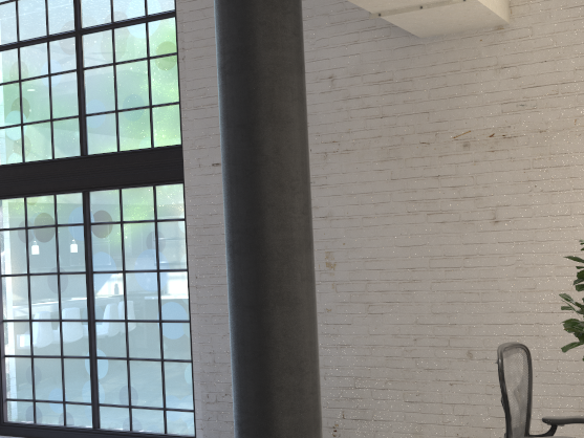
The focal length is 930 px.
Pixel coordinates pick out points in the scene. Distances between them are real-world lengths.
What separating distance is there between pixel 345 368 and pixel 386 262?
817 mm

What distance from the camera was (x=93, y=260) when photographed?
8.03 meters

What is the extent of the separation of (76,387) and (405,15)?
448cm

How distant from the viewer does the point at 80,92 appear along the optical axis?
8.06 meters

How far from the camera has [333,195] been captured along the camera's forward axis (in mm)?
6671

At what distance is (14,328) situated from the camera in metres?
8.45

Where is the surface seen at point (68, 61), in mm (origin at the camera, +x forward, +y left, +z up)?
(8153, 1984, 1404)

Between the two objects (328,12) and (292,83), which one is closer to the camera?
(292,83)

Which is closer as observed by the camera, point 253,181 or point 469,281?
point 253,181

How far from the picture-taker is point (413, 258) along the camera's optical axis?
641 centimetres

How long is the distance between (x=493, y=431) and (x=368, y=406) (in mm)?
867

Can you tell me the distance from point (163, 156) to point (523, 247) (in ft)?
10.0

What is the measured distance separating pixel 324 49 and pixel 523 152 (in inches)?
62.9

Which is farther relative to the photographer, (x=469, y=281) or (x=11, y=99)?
(x=11, y=99)

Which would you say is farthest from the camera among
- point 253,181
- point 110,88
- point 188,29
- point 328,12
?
point 110,88

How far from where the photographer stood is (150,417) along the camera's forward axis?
776 centimetres

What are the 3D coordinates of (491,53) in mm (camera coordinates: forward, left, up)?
(6179, -1288, 1073)

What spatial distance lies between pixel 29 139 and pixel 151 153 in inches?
55.6

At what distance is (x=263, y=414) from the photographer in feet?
17.4

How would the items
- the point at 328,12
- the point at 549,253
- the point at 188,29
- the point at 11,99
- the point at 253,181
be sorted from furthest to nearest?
1. the point at 11,99
2. the point at 188,29
3. the point at 328,12
4. the point at 549,253
5. the point at 253,181

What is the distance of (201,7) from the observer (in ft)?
23.5

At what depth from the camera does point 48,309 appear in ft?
27.1

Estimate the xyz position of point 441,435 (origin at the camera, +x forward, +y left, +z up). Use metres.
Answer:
(6.32, -1.00, -1.45)
